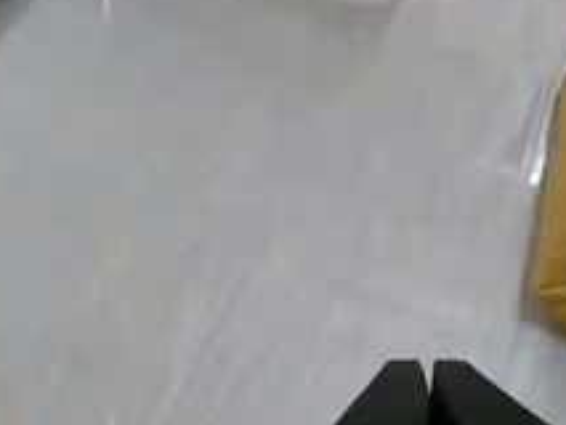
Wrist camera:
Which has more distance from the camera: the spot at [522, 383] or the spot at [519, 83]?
The spot at [519, 83].
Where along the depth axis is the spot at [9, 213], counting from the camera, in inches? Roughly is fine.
15 in.
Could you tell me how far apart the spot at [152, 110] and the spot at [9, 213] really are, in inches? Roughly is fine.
3 in.
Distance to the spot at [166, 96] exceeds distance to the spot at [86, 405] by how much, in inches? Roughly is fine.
4 in.
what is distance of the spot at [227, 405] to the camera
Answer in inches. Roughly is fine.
13 in.
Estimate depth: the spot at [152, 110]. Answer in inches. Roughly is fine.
16 in.
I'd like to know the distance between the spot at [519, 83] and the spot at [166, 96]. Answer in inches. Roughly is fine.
7 in.
